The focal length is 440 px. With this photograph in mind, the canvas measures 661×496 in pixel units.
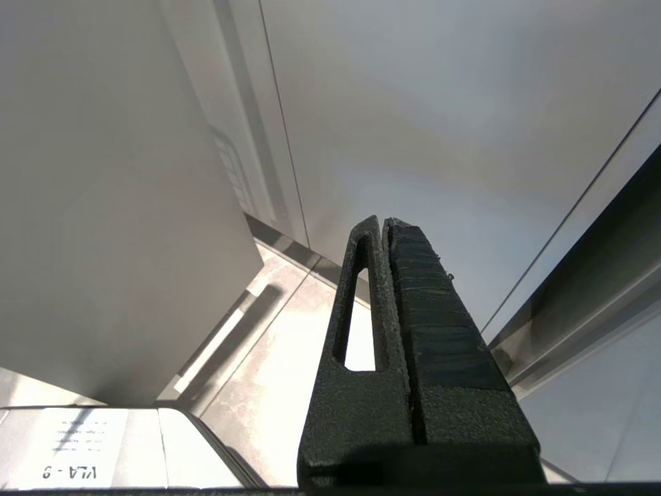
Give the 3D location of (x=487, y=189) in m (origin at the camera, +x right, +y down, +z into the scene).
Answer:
(0.151, -0.056, 0.420)

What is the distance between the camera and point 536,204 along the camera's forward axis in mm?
399

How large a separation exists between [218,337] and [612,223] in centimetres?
68.0

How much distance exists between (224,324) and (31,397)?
0.369 metres

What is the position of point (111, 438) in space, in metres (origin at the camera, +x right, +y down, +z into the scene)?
(-0.252, 0.220, 0.521)

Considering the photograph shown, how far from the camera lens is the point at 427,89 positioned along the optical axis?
1.199 ft

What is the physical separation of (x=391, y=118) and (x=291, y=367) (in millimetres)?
530

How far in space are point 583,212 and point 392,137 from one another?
188 mm

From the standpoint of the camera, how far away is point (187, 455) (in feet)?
1.637

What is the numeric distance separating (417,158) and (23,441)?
1.835 ft

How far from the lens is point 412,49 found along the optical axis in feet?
1.123

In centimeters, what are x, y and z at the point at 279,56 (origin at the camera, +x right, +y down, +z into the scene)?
(-4.9, -18.8, 43.9)

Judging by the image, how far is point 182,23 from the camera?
48.5 centimetres

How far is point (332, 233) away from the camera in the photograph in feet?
2.305

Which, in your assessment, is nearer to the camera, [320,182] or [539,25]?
[539,25]

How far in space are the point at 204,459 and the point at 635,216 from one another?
1.638ft

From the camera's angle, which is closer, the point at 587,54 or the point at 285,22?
the point at 587,54

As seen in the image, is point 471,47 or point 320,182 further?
point 320,182

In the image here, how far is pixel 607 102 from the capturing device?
0.285 metres

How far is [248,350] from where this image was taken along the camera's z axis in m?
0.827

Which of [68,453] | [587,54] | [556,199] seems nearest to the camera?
[587,54]

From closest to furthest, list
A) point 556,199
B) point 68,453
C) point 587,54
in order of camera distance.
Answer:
point 587,54 < point 556,199 < point 68,453

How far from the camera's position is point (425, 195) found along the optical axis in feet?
1.591
